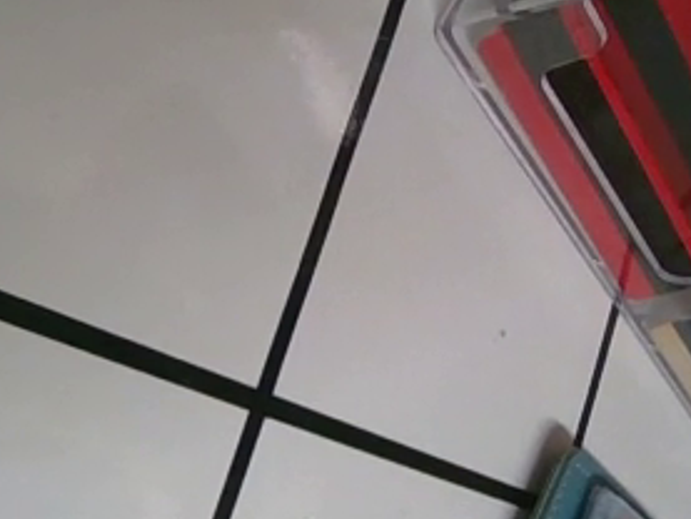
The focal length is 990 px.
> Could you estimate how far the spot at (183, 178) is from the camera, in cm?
15.5 cm
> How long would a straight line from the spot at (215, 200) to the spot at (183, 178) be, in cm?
0.7 cm
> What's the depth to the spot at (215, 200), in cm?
16.0 cm
